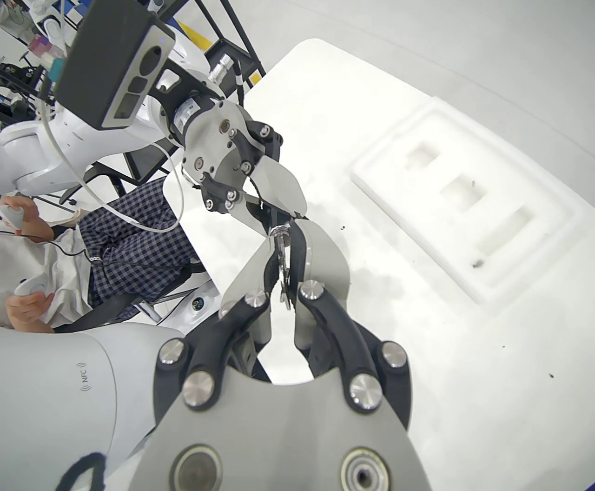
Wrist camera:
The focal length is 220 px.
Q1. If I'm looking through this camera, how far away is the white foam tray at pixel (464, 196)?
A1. approx. 34.8 cm

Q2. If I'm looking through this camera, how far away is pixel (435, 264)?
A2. approx. 36.4 cm

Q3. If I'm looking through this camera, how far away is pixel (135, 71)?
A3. approx. 11.6 cm

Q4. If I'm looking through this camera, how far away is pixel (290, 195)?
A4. approx. 16.9 cm

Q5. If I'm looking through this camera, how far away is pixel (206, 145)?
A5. approx. 18.9 cm

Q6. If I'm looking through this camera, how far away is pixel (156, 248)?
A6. approx. 65.0 cm

